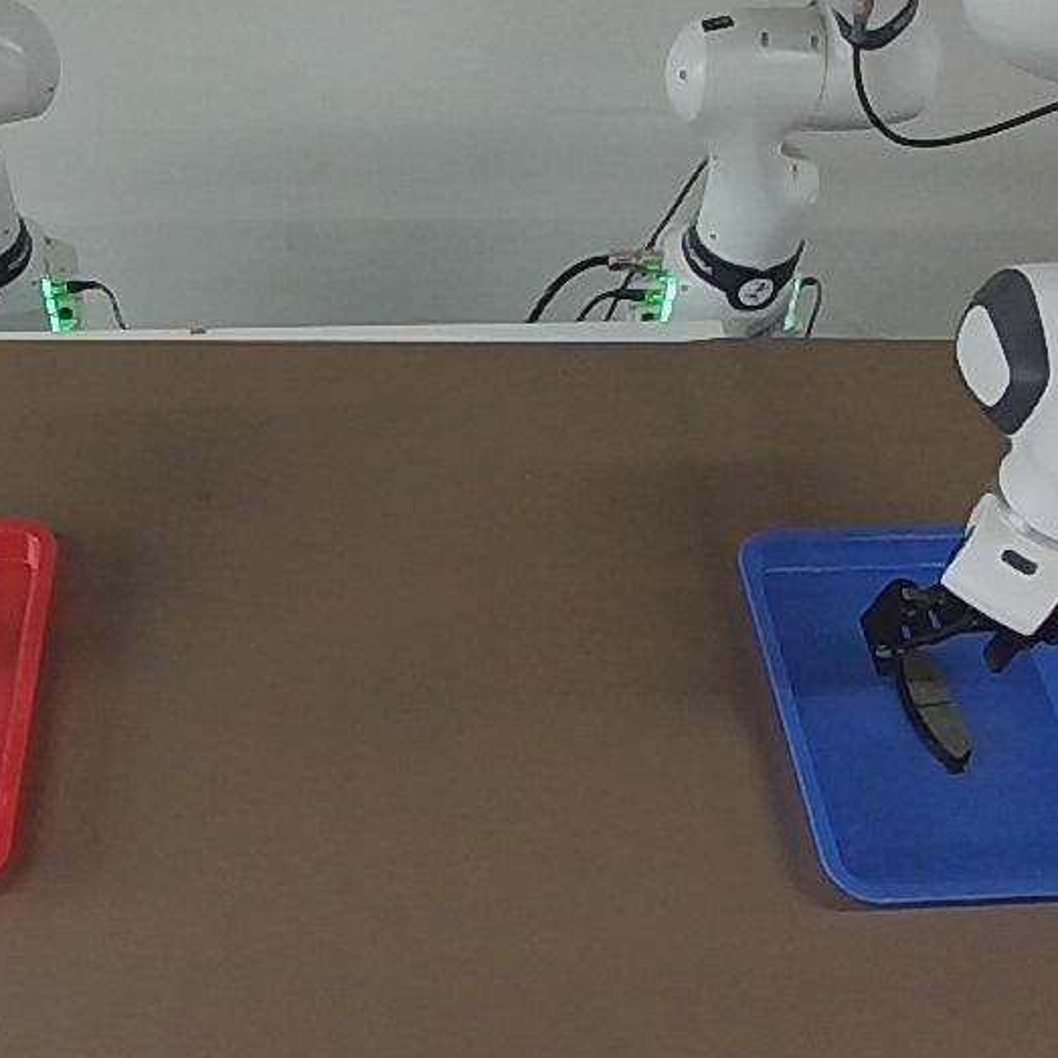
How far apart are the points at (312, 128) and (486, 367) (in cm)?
71.4
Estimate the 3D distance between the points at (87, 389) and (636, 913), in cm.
69.8
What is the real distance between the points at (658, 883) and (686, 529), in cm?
34.0
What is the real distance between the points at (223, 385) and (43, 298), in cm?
27.5
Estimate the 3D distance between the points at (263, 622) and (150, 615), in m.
0.096
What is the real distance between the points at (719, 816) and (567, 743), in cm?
12.7
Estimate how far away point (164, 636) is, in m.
1.041
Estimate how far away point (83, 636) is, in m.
1.037
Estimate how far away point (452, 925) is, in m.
0.902
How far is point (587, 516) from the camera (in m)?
1.123
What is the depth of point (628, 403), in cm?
120.7
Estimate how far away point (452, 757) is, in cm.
97.9
